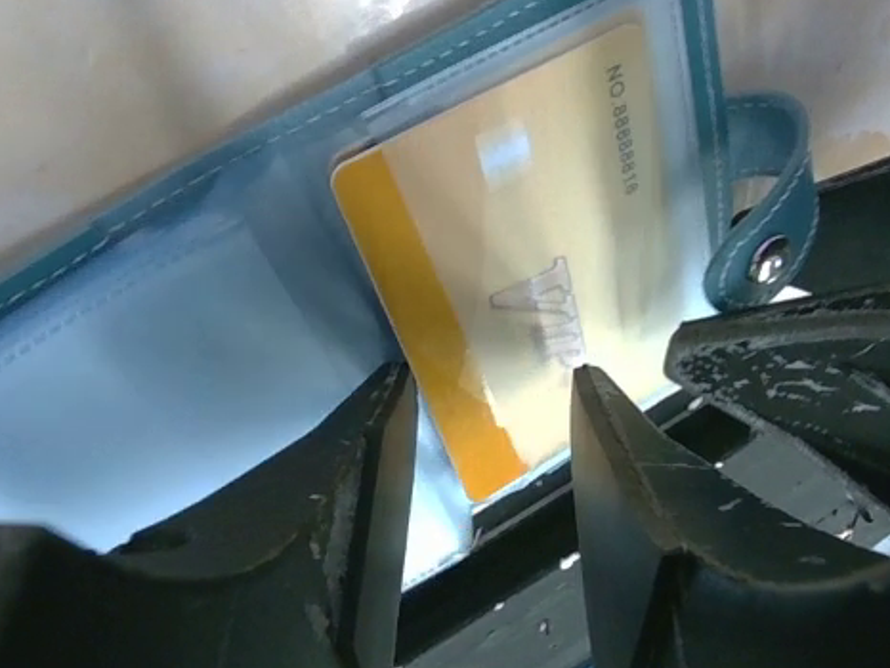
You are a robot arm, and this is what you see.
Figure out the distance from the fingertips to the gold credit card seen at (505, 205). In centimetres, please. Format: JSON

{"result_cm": 3.4}

